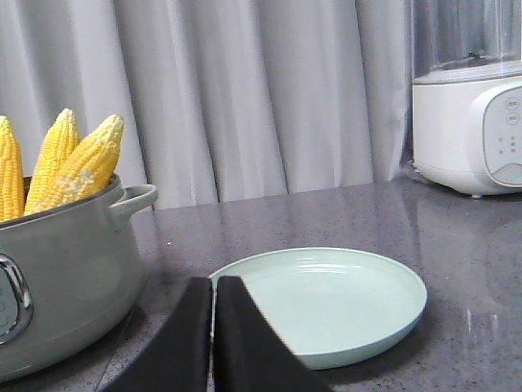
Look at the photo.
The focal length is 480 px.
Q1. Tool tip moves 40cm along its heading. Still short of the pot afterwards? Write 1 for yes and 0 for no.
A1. 0

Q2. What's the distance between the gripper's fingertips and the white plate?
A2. 33.0cm

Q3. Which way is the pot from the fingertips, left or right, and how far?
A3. 14.8cm left

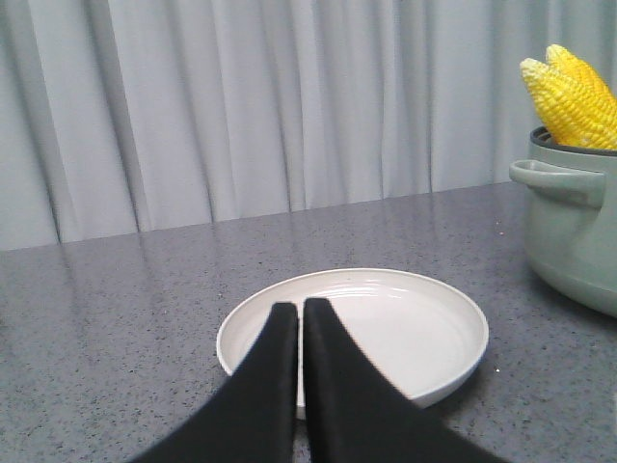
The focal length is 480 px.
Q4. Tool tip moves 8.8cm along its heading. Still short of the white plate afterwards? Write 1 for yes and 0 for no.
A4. 1

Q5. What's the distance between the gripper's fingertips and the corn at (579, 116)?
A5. 33.5cm

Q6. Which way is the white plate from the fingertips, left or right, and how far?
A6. 9.8cm right

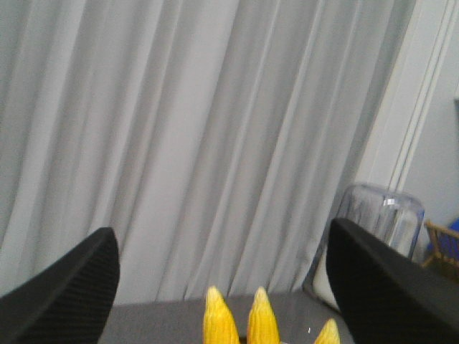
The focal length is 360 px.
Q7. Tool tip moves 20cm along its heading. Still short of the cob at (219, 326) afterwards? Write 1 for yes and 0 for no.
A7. 1

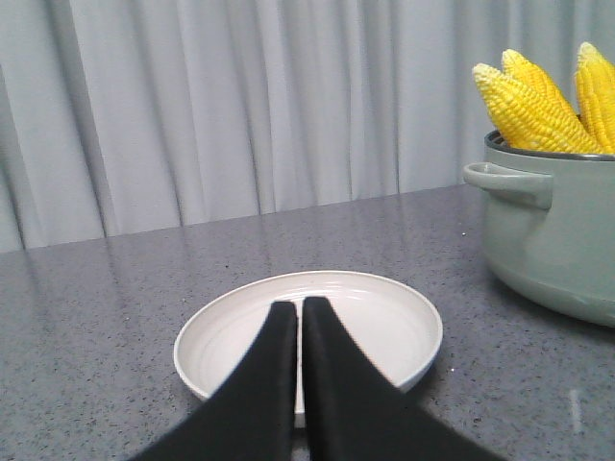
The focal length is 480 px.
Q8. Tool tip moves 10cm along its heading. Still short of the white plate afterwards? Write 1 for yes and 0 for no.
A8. 1

